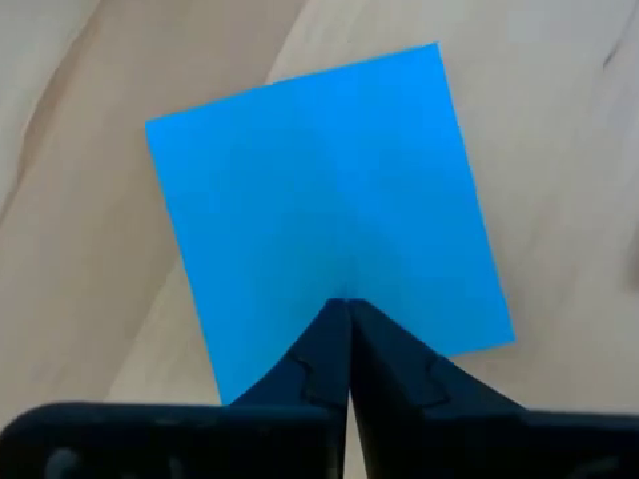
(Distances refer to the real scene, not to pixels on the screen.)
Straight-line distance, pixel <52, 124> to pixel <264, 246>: 2.5 inches.
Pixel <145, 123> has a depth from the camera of 4.1 inches.
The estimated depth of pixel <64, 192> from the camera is 4.2 inches.
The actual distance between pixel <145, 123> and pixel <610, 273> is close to 4.8 inches.
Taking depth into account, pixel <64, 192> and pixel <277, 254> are 2.3 inches apart.
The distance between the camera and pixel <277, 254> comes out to 4.1 inches.
